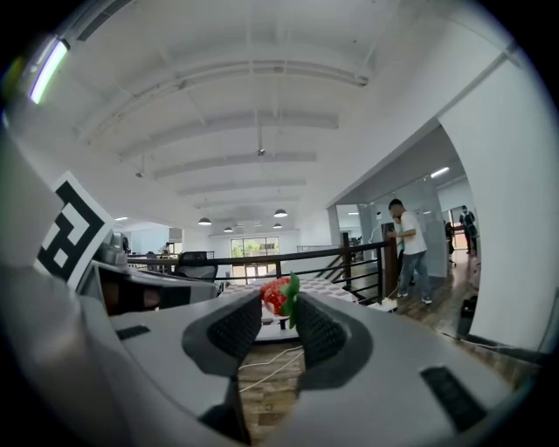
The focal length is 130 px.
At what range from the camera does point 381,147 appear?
145.8 cm

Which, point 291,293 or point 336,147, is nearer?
point 291,293

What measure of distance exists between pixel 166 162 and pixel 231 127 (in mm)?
2601

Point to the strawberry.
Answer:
(278, 297)

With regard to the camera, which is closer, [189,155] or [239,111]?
[239,111]

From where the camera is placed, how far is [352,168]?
2.24 meters

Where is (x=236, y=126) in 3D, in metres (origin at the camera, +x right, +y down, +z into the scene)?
(-0.904, -2.010, 2.254)

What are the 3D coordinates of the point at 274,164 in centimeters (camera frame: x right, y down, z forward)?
(-19.0, -192.7, 401.1)

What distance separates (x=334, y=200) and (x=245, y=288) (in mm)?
3038

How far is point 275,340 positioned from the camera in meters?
1.12

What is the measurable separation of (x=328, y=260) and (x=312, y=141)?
3089mm

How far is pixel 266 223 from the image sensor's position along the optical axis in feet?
22.95

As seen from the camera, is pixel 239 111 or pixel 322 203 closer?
pixel 239 111

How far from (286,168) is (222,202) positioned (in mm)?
3535

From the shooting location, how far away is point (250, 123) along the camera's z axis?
2.27m

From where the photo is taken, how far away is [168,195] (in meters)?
4.53

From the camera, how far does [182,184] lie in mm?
4242

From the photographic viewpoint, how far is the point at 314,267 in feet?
9.26
